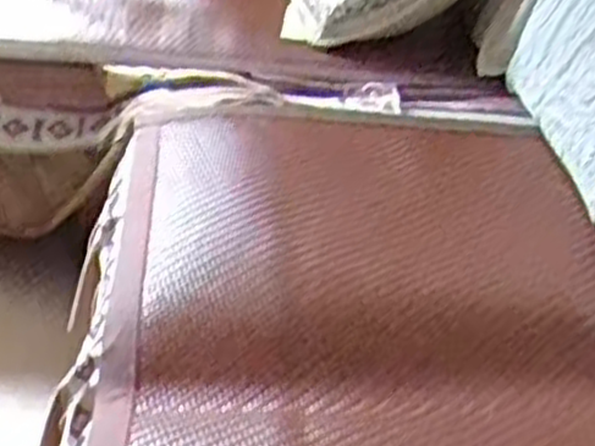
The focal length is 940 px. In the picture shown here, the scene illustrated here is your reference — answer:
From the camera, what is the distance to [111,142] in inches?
60.94

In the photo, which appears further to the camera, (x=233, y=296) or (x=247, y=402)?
(x=233, y=296)

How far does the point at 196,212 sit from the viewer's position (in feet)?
3.882

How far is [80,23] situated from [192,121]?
0.425 m

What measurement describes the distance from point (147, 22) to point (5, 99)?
1.119 ft

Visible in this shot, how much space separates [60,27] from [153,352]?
0.933 m

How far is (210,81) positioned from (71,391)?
742 millimetres

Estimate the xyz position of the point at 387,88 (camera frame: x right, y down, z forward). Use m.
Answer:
(0.147, -0.219, 1.558)

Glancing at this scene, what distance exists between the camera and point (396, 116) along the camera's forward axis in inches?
58.26

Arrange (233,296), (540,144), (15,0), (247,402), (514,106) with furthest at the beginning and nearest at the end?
(15,0)
(514,106)
(540,144)
(233,296)
(247,402)

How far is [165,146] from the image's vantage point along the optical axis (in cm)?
135.1

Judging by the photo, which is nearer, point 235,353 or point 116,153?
point 235,353

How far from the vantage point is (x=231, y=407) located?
88.2 centimetres

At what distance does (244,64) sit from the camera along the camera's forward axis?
163.5cm

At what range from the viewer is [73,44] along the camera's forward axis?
62.17 inches

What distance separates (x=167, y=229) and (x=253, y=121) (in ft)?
1.173

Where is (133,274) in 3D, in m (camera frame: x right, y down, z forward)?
(-0.188, 0.059, 1.062)

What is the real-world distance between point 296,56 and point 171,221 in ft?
1.996

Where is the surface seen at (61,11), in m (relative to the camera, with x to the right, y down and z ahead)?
(-0.443, -0.396, 1.750)

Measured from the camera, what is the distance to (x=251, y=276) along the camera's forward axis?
1023 mm

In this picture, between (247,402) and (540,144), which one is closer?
(247,402)

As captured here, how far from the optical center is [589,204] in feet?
4.320

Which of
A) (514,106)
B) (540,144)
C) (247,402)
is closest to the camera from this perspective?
(247,402)
